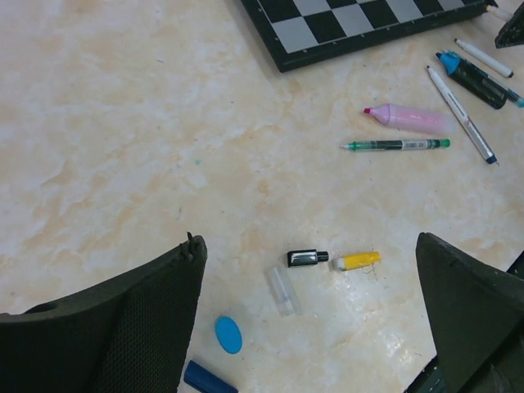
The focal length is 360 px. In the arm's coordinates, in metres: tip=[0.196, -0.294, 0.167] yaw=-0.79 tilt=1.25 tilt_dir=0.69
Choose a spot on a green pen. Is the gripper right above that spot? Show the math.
Green pen: pixel (408, 143)
Where the gripper would land: (264, 285)
Gap right in the image ≈ 0.135 m
Gap up in the image ≈ 0.143 m
Image right, in the arm's axes = (cos(yaw), sin(yaw)) = (cos(-0.79), sin(-0.79)) = (0.704, -0.710)
Image up, in the arm's axes = (-sin(yaw), cos(yaw)) = (0.710, 0.704)
Move = gap right · image right + gap up · image up = 0.135 · (0.704, -0.710) + 0.143 · (0.710, 0.704) = (0.197, 0.005) m
Target = tip + move = (0.196, -0.294) + (0.197, 0.005) = (0.393, -0.289) m
Length of the move = √(0.197² + 0.005²) = 0.197 m
Lined up (within 0.02 m)? 0.197 ≥ 0.02, so no
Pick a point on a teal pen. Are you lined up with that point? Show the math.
Teal pen: pixel (513, 96)
Where the gripper would land: (264, 285)
Gap right in the image ≈ 0.285 m
Gap up in the image ≈ 0.230 m
Image right, in the arm's axes = (cos(yaw), sin(yaw)) = (cos(-0.79), sin(-0.79)) = (0.704, -0.710)
Image up, in the arm's axes = (-sin(yaw), cos(yaw)) = (0.710, 0.704)
Move = gap right · image right + gap up · image up = 0.285 · (0.704, -0.710) + 0.230 · (0.710, 0.704) = (0.364, -0.040) m
Target = tip + move = (0.196, -0.294) + (0.364, -0.040) = (0.560, -0.334) m
Length of the move = √(0.364² + (-0.040)²) = 0.366 m
Lined up (within 0.02 m)? 0.366 ≥ 0.02, so no
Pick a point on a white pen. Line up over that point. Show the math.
White pen: pixel (482, 146)
Where the gripper would land: (264, 285)
Gap right in the image ≈ 0.228 m
Gap up in the image ≈ 0.154 m
Image right, in the arm's axes = (cos(yaw), sin(yaw)) = (cos(-0.79), sin(-0.79)) = (0.704, -0.710)
Image up, in the arm's axes = (-sin(yaw), cos(yaw)) = (0.710, 0.704)
Move = gap right · image right + gap up · image up = 0.228 · (0.704, -0.710) + 0.154 · (0.710, 0.704) = (0.270, -0.053) m
Target = tip + move = (0.196, -0.294) + (0.270, -0.053) = (0.466, -0.347) m
Length of the move = √(0.270² + (-0.053)²) = 0.275 m
Lined up already (within 0.02 m)? 0.275 ≥ 0.02, so no
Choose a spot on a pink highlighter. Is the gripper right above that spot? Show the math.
Pink highlighter: pixel (434, 123)
Where the gripper would land: (264, 285)
Gap right in the image ≈ 0.165 m
Gap up in the image ≈ 0.170 m
Image right, in the arm's axes = (cos(yaw), sin(yaw)) = (cos(-0.79), sin(-0.79)) = (0.704, -0.710)
Image up, in the arm's axes = (-sin(yaw), cos(yaw)) = (0.710, 0.704)
Move = gap right · image right + gap up · image up = 0.165 · (0.704, -0.710) + 0.170 · (0.710, 0.704) = (0.237, 0.003) m
Target = tip + move = (0.196, -0.294) + (0.237, 0.003) = (0.433, -0.291) m
Length of the move = √(0.237² + 0.003²) = 0.237 m
Lined up (within 0.02 m)? 0.237 ≥ 0.02, so no
